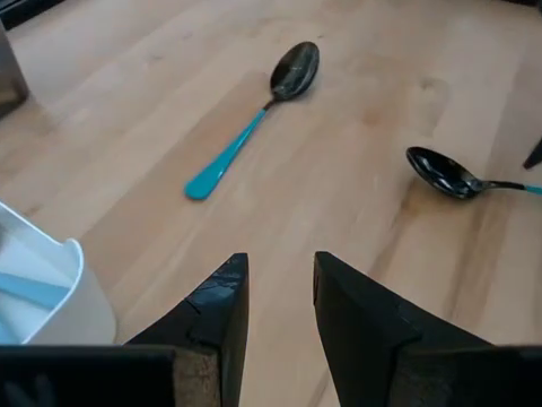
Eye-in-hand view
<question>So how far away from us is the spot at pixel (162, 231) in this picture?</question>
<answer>Its depth is about 26.0 centimetres.</answer>
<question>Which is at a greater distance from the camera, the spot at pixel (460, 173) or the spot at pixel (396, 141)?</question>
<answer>The spot at pixel (396, 141), by depth.</answer>
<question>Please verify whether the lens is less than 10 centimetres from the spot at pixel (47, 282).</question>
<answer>No.</answer>
